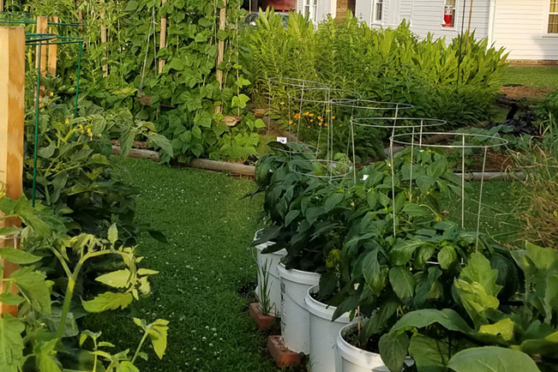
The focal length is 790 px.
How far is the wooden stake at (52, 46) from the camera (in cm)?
419.1
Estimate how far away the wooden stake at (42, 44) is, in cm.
431.6
